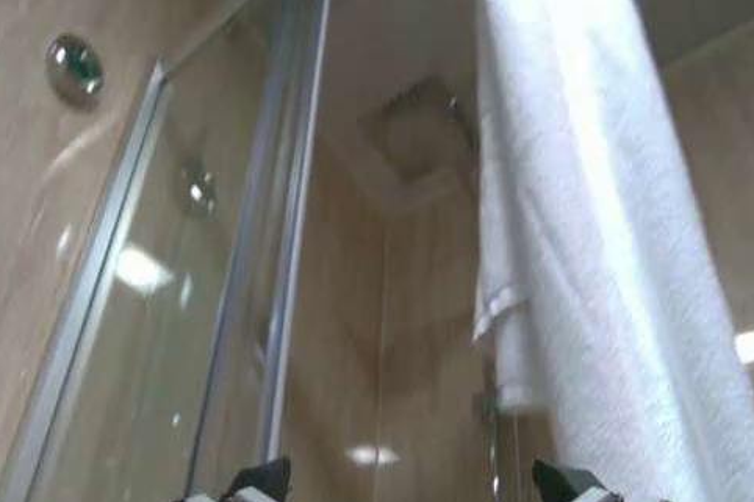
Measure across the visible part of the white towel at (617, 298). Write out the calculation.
Real span ≈ 20.3 cm
Edge pixels: (488, 339), (712, 268)
Apparent span = √((712 − 488)² + (339 − 268)²) = 235 px
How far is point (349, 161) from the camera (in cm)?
151.1
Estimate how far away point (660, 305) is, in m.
0.399
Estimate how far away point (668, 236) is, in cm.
40.9
